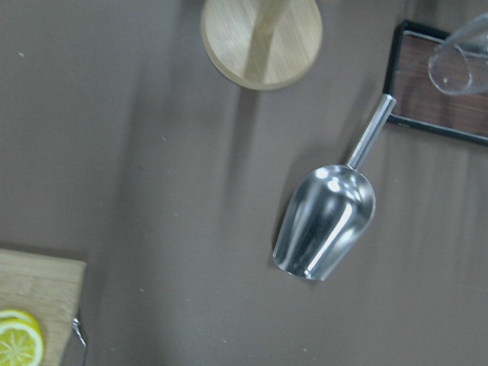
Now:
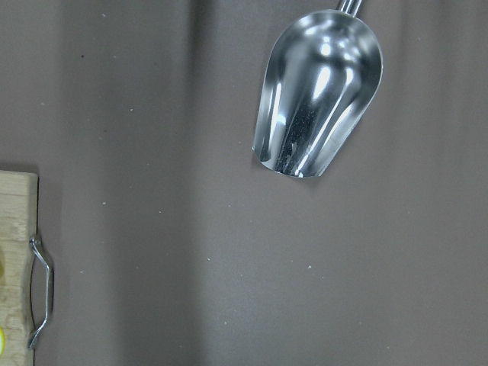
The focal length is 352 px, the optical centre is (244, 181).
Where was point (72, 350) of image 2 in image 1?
out of view
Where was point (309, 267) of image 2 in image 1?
[304, 349]
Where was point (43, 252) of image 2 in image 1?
[82, 332]
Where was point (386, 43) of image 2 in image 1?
[373, 180]
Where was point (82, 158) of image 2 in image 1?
[128, 251]
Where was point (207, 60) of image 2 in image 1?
[241, 180]
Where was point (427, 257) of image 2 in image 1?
[393, 344]
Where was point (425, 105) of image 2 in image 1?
[397, 228]
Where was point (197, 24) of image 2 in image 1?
[236, 153]
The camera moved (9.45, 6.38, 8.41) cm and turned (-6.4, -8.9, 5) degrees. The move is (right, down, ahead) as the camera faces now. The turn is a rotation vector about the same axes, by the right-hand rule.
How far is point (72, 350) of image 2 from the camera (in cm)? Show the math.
Same point in image 1: out of view, so can't triangulate
Depth ≈ 36.1 cm
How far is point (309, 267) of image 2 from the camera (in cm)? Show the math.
Same point in image 1: (304, 349)
Lens distortion: small
With the camera's turn undone = (304, 349) rotated by (6.4, 8.9, -5) degrees = (371, 301)
Disparity in x = 371 - 309 = 62 px
Pixels from centre = 371 - 244 = 127 px
Depth = (focal length · move right - pixels from centre · move ahead) / disparity = (352 · 9.45 - 127 · 8.41) / 62 = (3326.4 - 1068.07) / 62 = 2258.33 / 62 = 36.4 cm
